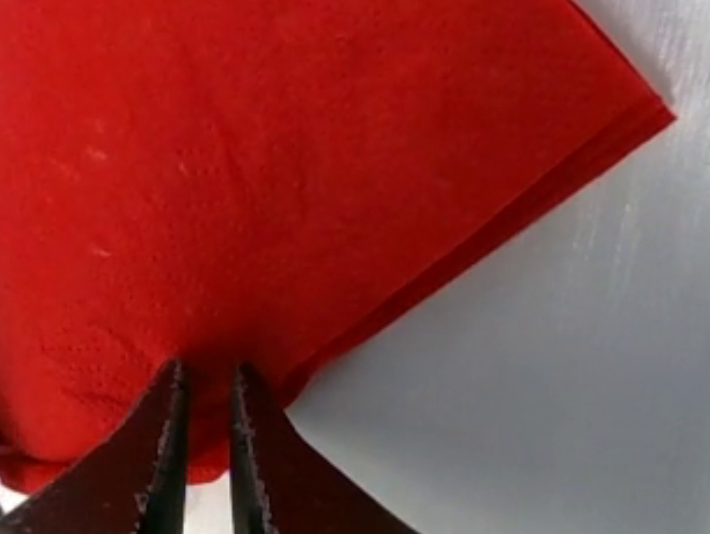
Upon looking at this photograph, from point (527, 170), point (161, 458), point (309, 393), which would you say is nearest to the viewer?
point (161, 458)

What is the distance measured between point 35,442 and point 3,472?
1.3 centimetres

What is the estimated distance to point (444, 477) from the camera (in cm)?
13.6

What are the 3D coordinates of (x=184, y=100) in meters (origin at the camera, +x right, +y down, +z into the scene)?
(-0.027, -0.026, 0.139)

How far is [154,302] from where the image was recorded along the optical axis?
0.15 meters

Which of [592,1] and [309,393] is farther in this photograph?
[309,393]

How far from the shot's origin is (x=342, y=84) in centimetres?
12.9

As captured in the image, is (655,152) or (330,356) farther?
(330,356)

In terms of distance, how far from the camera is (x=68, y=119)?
0.15 meters

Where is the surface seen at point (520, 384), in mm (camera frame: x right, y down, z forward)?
(22, 16, 128)

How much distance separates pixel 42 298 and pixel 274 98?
5.7 centimetres

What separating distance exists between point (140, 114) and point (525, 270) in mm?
64

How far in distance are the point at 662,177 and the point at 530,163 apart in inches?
0.62

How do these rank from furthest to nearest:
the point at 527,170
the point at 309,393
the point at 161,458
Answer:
1. the point at 309,393
2. the point at 527,170
3. the point at 161,458

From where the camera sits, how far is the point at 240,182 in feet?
0.45

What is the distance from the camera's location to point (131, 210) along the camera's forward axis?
0.480 feet

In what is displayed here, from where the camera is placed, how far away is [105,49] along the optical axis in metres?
0.14

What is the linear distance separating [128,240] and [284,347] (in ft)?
0.10

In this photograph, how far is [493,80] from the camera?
121 mm

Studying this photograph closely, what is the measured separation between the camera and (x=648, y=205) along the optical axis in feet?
0.38

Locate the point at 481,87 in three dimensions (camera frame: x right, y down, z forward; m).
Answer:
(0.016, -0.023, 0.122)

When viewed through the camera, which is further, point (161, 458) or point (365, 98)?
point (365, 98)
